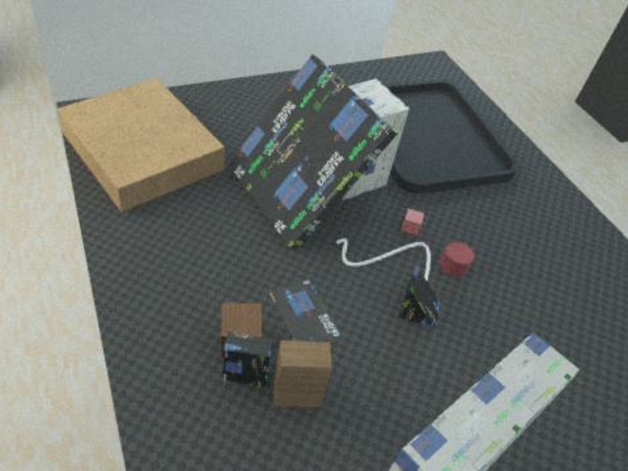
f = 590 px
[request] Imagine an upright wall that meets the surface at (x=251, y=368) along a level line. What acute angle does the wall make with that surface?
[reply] approx. 0°
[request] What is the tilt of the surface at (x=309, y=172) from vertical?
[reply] approx. 38°
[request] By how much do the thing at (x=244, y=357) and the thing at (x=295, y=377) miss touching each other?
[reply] approx. 8 mm
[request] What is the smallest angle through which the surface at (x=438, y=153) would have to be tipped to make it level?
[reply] approx. 0°
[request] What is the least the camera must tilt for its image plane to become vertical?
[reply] approx. 47°
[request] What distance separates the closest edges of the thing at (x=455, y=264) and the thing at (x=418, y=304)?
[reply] approx. 52 mm
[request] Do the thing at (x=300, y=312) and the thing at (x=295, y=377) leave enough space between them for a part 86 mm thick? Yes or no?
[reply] no
